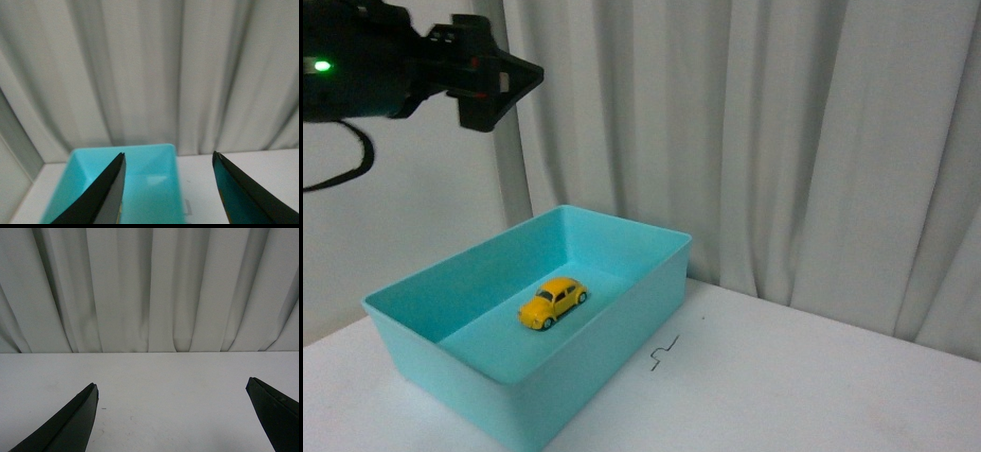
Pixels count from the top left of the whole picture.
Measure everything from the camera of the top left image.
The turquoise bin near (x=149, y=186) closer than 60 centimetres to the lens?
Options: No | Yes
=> Yes
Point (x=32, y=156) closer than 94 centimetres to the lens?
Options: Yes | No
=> Yes
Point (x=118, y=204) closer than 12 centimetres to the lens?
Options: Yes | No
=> Yes
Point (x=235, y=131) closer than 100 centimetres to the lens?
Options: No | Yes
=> Yes
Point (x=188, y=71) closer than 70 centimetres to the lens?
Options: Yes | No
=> Yes
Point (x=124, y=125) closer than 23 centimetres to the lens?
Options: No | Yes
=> No
